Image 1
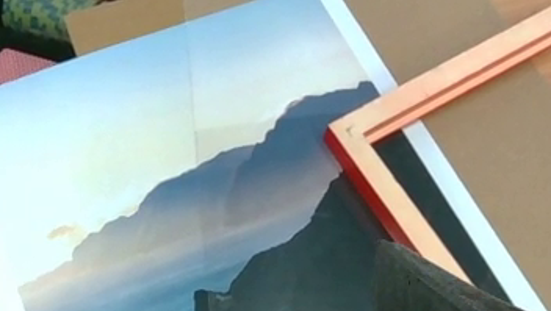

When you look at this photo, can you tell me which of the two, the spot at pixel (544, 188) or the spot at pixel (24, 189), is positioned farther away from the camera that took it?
the spot at pixel (544, 188)
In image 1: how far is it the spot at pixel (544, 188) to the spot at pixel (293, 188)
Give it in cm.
about 16 cm
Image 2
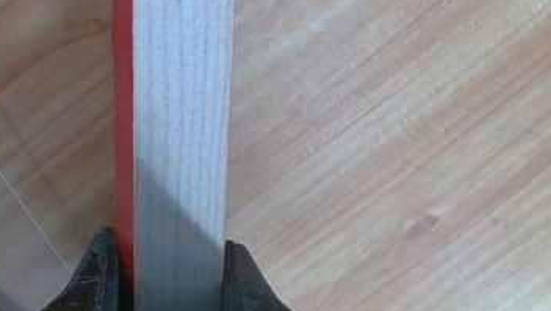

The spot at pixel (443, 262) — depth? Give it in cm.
about 18 cm
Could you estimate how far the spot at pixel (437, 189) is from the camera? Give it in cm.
about 17 cm
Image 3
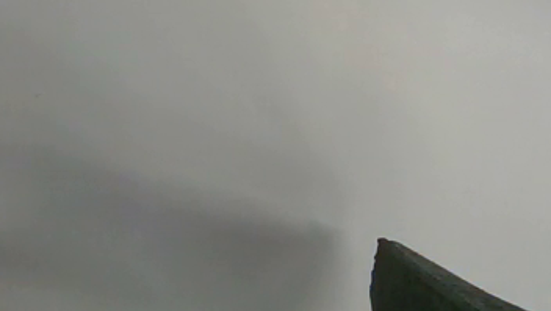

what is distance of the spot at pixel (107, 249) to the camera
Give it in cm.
about 15 cm
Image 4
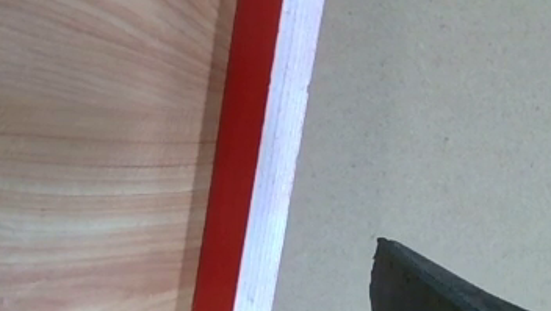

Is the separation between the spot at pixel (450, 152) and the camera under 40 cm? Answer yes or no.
yes
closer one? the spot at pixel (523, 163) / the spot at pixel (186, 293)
the spot at pixel (186, 293)
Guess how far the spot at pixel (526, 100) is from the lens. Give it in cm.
about 28 cm
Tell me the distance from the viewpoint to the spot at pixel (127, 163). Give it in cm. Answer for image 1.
about 41 cm
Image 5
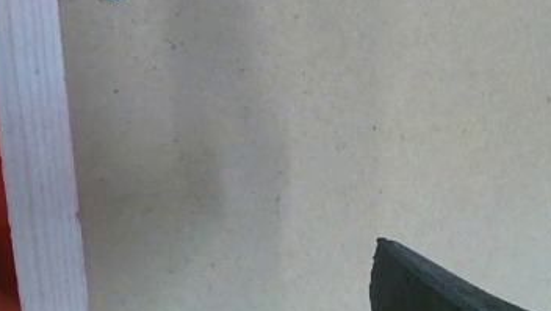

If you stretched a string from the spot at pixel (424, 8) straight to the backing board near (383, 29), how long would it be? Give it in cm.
about 2 cm
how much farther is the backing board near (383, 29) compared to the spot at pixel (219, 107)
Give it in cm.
about 4 cm
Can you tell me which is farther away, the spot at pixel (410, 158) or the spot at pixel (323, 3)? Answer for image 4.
the spot at pixel (410, 158)
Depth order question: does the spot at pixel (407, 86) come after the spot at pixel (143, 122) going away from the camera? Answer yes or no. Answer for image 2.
yes
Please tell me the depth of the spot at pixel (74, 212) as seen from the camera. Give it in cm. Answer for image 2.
about 14 cm
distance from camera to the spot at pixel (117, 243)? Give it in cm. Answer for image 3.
about 15 cm
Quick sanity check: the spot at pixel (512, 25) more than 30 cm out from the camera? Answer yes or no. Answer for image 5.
no
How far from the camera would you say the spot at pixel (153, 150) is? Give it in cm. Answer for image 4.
about 20 cm
